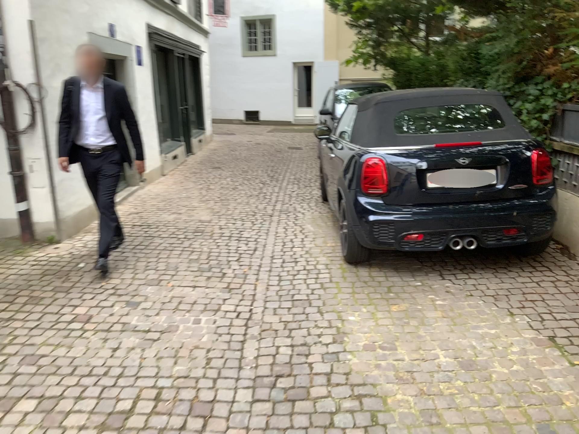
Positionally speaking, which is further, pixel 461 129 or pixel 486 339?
pixel 461 129

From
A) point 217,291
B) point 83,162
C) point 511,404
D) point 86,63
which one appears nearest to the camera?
point 511,404

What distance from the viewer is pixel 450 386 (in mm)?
2340

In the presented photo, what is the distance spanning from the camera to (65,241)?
4.43m

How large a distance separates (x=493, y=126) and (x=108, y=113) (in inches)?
120

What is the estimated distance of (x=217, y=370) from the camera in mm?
2547

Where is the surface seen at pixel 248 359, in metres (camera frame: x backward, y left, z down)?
(-2.64, 0.20, 0.78)

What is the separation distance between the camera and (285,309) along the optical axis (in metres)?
3.20

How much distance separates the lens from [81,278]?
369cm

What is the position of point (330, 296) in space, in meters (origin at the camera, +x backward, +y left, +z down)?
(-3.36, -0.32, 0.55)

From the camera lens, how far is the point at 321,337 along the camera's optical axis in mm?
2834

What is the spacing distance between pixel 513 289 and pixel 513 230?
59cm

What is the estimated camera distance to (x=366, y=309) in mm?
3129

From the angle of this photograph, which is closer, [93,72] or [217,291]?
[217,291]

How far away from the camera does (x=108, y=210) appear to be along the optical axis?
4.11 meters

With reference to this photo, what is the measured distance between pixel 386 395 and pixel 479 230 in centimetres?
184

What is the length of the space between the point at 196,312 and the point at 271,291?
1.89 feet

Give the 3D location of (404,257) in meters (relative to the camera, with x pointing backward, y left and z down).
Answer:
(-3.90, -0.97, 0.33)

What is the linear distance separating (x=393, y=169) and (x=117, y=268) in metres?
2.31

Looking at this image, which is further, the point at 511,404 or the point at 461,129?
the point at 461,129

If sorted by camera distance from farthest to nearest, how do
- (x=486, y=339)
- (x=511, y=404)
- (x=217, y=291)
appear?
(x=217, y=291) → (x=486, y=339) → (x=511, y=404)

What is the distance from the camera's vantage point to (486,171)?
3.57 m

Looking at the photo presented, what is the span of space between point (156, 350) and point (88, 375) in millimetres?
378
